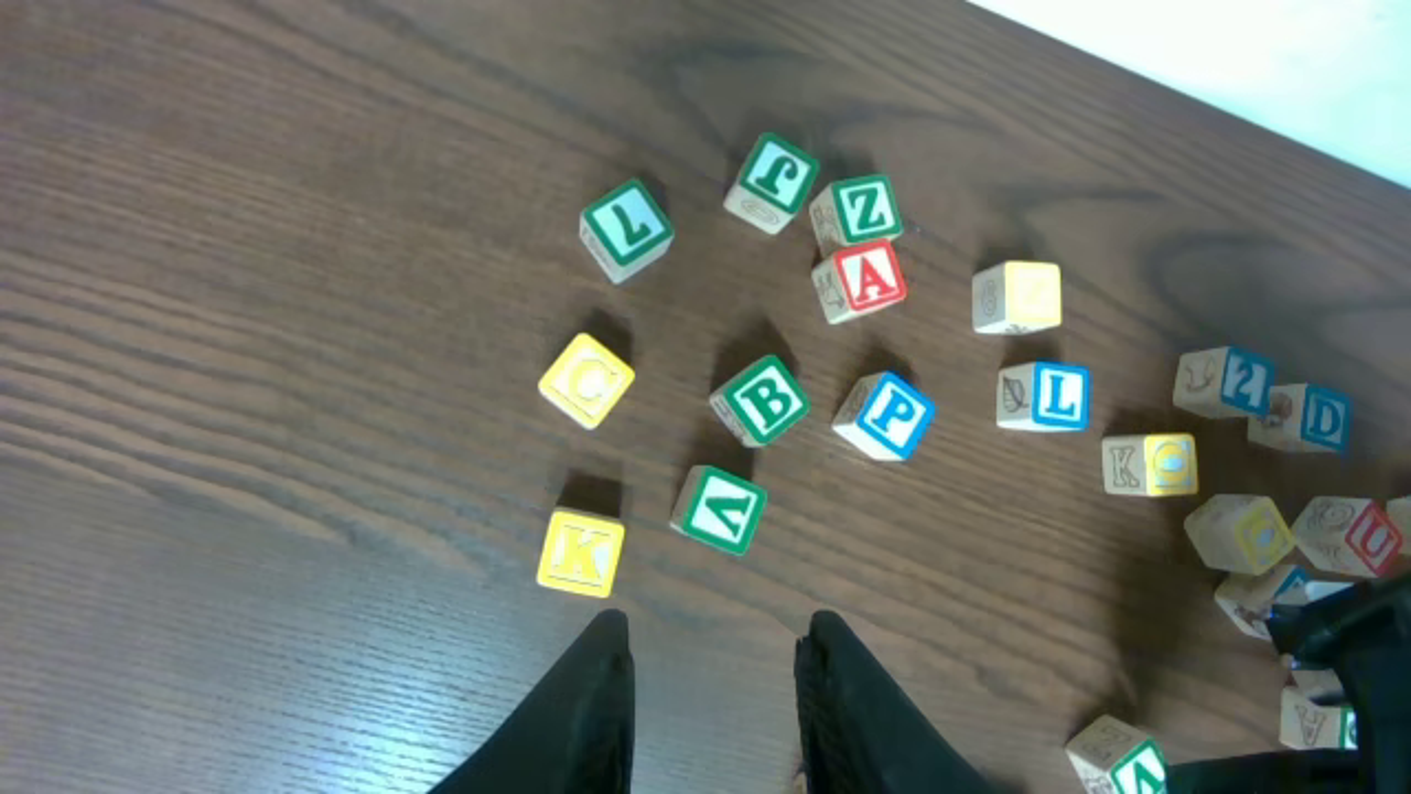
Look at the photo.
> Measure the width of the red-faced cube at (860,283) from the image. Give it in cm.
Approximately 3.8cm
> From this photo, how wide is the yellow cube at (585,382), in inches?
Approximately 1.1in
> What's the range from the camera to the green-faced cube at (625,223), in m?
Approximately 0.306m
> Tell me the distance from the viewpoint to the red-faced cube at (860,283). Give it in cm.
Approximately 32.6cm
